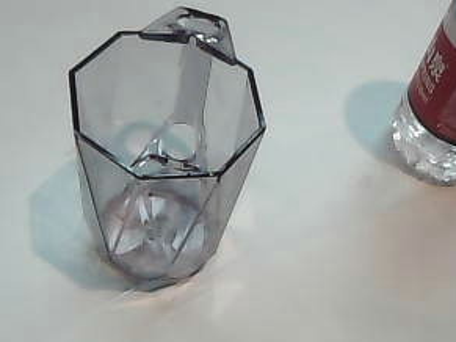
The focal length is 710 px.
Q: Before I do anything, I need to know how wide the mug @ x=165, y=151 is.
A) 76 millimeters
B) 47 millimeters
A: A
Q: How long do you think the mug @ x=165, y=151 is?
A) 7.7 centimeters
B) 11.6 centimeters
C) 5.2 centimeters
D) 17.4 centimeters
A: B
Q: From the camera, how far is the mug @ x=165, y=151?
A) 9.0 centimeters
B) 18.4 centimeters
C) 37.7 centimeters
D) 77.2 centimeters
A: C
